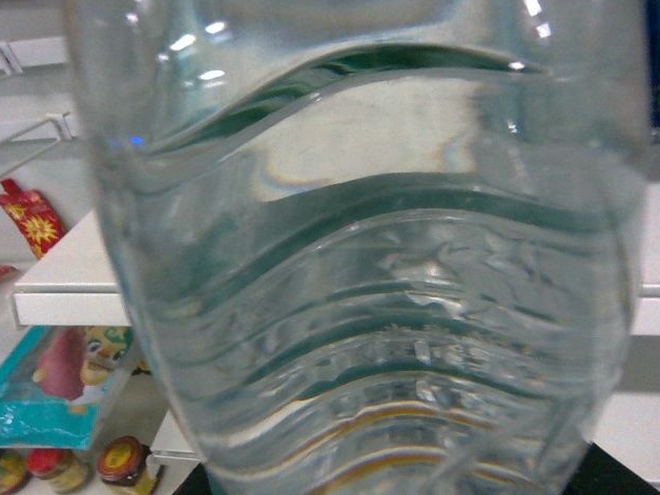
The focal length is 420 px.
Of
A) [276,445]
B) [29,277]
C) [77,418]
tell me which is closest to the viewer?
[276,445]

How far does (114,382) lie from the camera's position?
547 millimetres

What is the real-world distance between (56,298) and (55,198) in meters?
0.479

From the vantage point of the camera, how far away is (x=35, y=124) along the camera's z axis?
2.037ft

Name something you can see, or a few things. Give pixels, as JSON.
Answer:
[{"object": "water bottle", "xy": [363, 268]}]

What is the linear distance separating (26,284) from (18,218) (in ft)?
1.627

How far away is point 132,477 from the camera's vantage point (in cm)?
67.4

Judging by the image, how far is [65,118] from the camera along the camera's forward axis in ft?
1.997

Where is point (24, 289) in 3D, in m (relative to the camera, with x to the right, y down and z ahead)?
(-0.261, 0.036, 0.361)

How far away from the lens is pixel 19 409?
50.5 cm

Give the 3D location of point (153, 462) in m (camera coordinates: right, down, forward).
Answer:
(-0.232, 0.284, 0.547)

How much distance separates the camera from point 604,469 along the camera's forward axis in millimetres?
68

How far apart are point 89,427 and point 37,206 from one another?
0.441 metres

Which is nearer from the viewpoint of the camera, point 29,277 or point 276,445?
point 276,445

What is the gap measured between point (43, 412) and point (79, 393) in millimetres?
40

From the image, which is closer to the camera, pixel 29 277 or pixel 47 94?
pixel 29 277

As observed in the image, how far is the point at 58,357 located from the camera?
550mm

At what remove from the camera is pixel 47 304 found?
35.2cm
